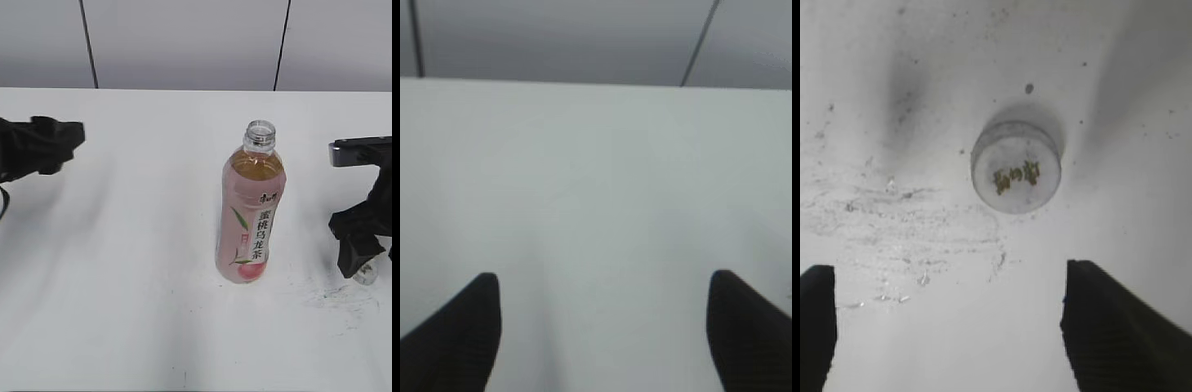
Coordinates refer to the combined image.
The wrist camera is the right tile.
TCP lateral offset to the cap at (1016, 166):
right: 2.2 cm
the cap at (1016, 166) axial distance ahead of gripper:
3.5 cm
